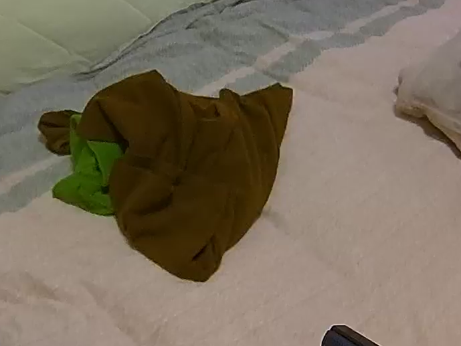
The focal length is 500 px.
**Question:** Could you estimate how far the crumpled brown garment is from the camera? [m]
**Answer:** 0.718

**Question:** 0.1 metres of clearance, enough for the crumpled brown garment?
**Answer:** Nope.

